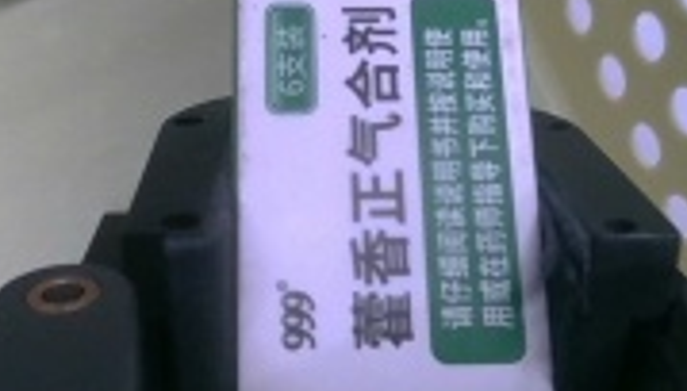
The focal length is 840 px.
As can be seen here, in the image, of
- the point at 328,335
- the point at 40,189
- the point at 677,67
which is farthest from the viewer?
the point at 40,189

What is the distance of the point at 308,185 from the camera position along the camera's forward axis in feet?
0.233

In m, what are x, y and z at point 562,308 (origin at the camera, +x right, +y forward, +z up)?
(0.019, 0.073, -0.010)

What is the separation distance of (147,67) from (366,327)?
127mm

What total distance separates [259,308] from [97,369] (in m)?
0.015

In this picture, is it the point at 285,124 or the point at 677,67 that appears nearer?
the point at 285,124

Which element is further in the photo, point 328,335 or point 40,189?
point 40,189

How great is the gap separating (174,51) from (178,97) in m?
0.011

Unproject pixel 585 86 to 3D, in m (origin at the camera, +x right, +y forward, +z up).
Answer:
(0.049, 0.174, 0.022)

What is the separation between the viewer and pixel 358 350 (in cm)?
6.9

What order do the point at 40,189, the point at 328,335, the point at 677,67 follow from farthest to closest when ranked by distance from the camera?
the point at 40,189 → the point at 677,67 → the point at 328,335

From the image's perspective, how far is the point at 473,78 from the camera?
0.074 meters

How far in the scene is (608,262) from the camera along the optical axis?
70 millimetres

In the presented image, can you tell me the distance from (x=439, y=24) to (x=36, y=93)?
0.415 feet

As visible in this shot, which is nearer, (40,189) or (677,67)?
(677,67)

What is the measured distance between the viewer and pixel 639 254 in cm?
7.1

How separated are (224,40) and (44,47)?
3.9 cm

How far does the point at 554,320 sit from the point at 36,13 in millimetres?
149

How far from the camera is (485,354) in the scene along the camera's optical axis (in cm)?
7.1

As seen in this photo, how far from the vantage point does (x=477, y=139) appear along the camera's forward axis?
2.88 inches

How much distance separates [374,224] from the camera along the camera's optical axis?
0.070 m

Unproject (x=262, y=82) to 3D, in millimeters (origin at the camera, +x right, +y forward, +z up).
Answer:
(-7, 73, 10)

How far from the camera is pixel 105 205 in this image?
0.561ft
